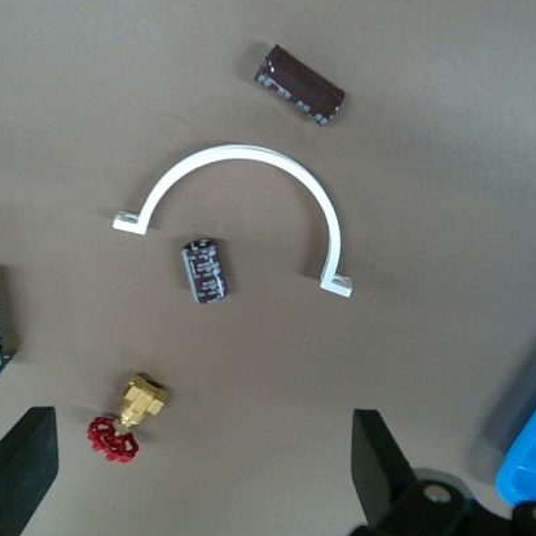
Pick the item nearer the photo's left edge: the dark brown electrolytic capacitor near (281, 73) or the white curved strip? the white curved strip
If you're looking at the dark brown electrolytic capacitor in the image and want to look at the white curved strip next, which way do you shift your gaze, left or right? left
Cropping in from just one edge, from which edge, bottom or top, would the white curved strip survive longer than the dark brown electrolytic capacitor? top
